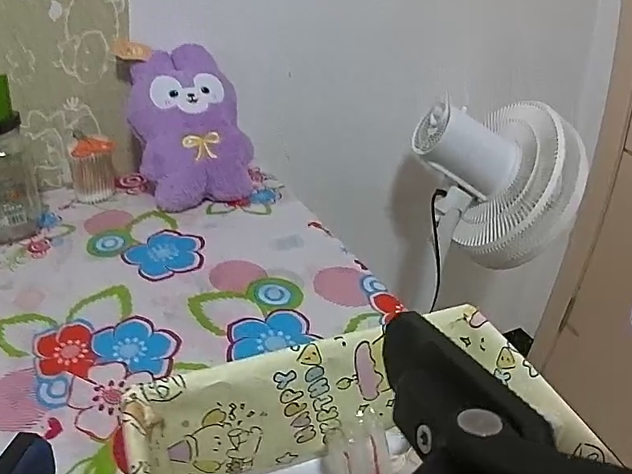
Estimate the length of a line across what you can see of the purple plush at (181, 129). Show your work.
Real size ≈ 12.0 cm
Opposite edges: (140, 139), (236, 116)
Size in pixels = √((236 - 140)² + (139 - 116)²) = 99 px
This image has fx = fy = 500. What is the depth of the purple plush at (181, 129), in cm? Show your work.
Distance = focal length · real size / size in pixels = 500 · 12.0 / 99 = 60.6 cm
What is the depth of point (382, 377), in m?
0.259
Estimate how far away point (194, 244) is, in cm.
51.2
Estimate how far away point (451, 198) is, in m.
0.716
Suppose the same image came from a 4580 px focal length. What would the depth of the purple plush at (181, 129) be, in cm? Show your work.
Distance = focal length · real size / size in pixels = 4580 · 12.0 / 99 = 555.2 cm
